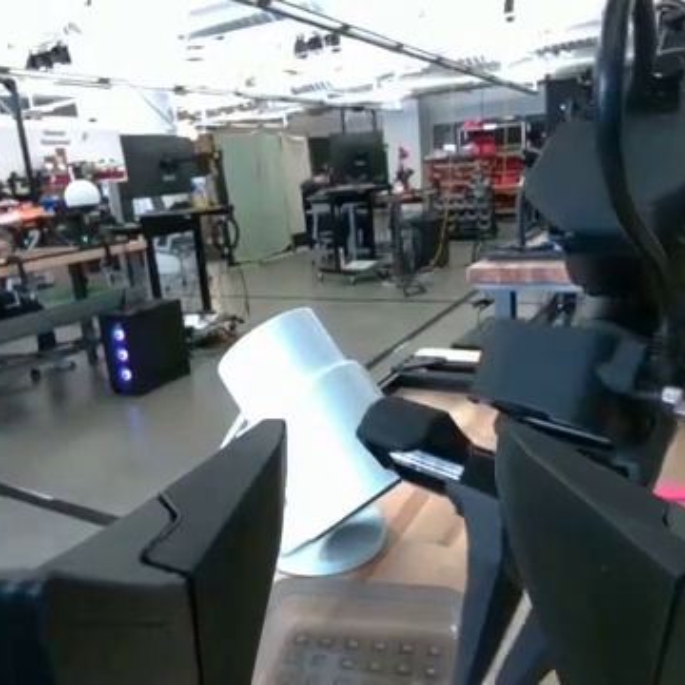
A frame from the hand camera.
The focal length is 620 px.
[INFO] forward fingertip travel left to the white cylinder @ 273,362: 0.319 m
[INFO] required lateral move for the white cylinder @ 273,362: Left
